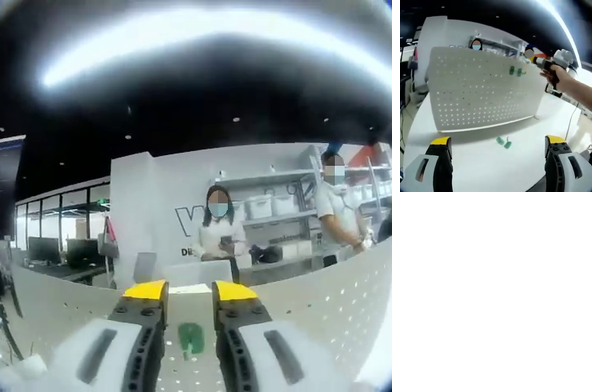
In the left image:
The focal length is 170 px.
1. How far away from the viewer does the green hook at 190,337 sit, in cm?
13.4cm.
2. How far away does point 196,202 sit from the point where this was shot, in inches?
About 106.4in from the camera.
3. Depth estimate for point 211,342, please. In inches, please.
Roughly 5.1in.
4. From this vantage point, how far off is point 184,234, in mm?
I'd estimate 2618mm.
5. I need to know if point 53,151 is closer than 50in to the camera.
No
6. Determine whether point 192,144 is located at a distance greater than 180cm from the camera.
Yes
